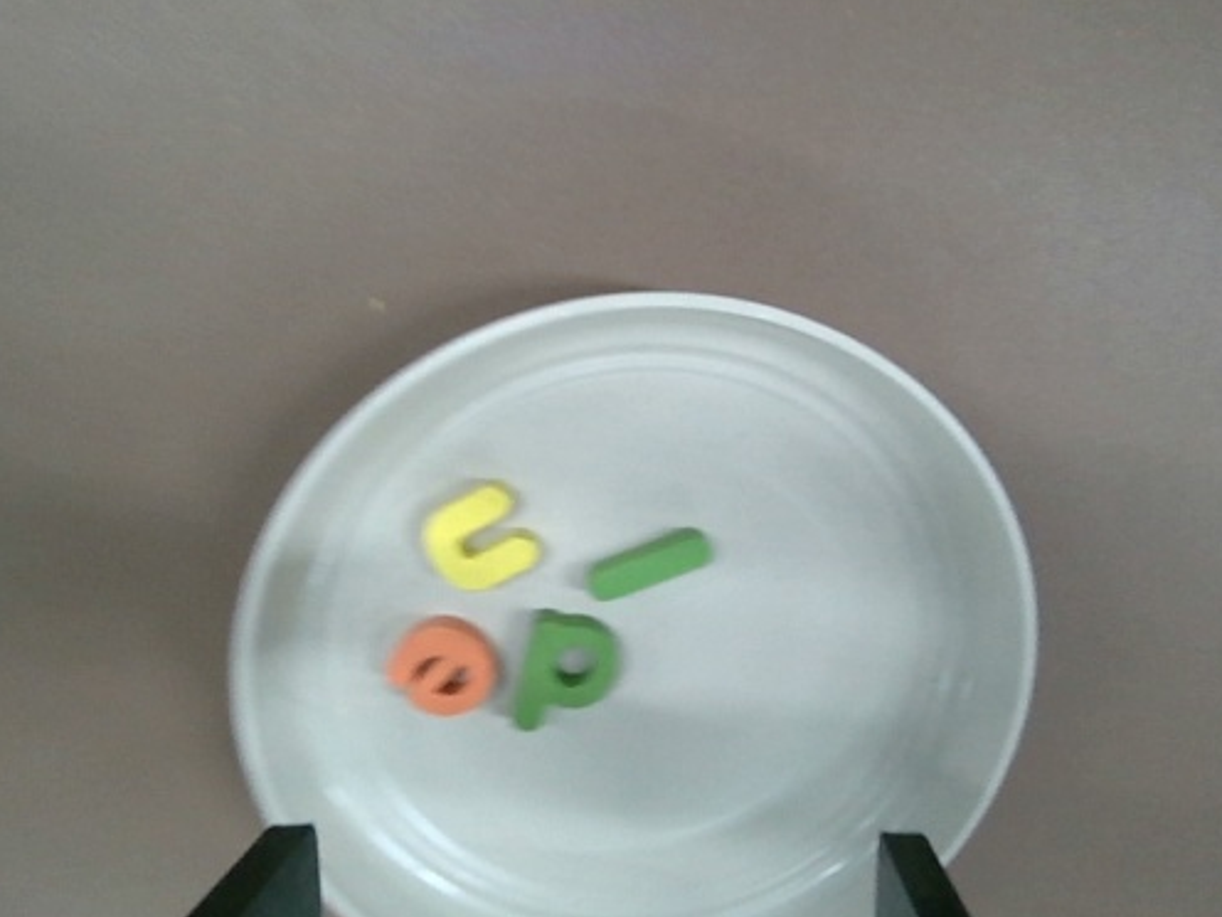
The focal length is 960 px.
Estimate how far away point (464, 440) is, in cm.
22.8
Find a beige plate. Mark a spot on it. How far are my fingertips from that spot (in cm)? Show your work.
Where the fingertips would meet: pixel (606, 854), depth ~ 16.4 cm
Beige plate: pixel (910, 479), depth ~ 24.3 cm
Ahead = object depth - fingertip depth = 24.3 - 16.4 = 7.9 cm
Right of the fingertips ~ 7.2 cm
Down from the fingertips ~ -6.7 cm
Distance = sqrt(ahead**2 + right**2 + down**2) = sqrt(7.9**2 + 7.2**2 + (-6.7)**2) = 12.6 cm
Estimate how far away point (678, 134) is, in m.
0.22
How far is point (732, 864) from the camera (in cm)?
27.9
